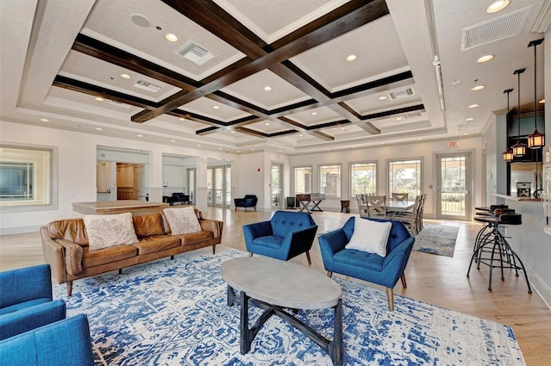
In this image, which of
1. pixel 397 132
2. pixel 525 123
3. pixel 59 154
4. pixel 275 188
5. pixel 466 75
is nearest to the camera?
pixel 466 75

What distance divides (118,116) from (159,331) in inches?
234

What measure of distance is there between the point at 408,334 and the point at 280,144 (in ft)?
28.0

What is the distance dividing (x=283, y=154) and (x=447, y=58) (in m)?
9.18

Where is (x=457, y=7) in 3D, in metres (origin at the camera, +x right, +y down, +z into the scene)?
(1.65, -1.60, 2.19)

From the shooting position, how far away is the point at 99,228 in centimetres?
336

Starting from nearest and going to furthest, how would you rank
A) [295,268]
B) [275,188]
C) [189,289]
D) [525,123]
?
[295,268] → [189,289] → [525,123] → [275,188]

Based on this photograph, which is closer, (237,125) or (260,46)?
(260,46)

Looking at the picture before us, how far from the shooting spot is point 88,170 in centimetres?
710

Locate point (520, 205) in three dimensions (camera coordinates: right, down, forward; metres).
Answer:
(3.89, 0.36, 3.84)

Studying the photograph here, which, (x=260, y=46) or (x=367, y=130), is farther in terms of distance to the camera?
(x=367, y=130)

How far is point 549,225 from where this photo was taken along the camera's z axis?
2.55m

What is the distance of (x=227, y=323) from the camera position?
2257 millimetres

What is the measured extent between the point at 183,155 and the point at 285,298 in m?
9.11

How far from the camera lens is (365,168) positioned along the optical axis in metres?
10.2

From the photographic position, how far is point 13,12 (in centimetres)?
233

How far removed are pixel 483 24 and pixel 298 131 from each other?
5.69m

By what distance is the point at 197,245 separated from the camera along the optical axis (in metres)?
4.15

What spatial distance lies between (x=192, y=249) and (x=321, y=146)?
295 inches

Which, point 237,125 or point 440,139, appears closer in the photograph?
point 237,125

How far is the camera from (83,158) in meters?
7.04

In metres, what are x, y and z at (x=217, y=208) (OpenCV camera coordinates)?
(-2.88, 1.29, 12.07)

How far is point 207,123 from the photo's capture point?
6824mm
